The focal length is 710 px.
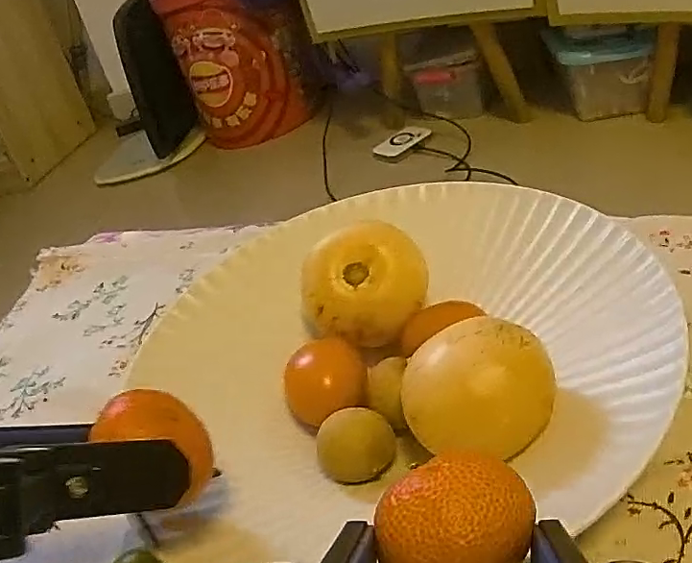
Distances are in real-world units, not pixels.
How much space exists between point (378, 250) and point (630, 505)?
0.13 m

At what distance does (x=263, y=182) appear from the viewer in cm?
123.1

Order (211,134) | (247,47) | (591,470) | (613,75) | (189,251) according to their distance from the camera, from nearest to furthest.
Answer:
(591,470) < (189,251) < (613,75) < (247,47) < (211,134)

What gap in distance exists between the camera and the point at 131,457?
16.3 centimetres

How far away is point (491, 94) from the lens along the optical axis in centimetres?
118.4

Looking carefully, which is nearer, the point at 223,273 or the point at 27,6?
the point at 223,273

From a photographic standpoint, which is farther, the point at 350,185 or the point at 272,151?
the point at 272,151

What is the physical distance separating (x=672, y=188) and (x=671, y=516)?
30.93 inches

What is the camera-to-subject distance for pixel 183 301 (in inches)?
12.10

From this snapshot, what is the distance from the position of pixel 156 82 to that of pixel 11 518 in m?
1.32

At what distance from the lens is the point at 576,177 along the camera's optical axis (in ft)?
3.14

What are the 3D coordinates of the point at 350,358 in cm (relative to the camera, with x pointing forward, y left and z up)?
(26.3, -0.2, -2.8)

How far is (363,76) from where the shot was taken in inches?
46.61

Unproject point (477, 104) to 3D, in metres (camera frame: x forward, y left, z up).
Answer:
(1.163, -0.213, 0.301)

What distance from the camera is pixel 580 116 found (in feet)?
3.55

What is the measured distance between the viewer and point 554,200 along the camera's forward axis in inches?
11.41

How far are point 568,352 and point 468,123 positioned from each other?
97.4 cm

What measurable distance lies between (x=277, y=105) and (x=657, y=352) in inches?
47.33

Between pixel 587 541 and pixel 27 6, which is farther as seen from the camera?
pixel 27 6

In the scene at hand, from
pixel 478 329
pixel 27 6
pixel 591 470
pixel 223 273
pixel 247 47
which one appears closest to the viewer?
pixel 591 470

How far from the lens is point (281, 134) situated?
1.36 m

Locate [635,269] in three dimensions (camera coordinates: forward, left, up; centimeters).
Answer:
(24.5, -10.4, 0.6)

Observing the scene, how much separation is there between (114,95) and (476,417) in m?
1.74
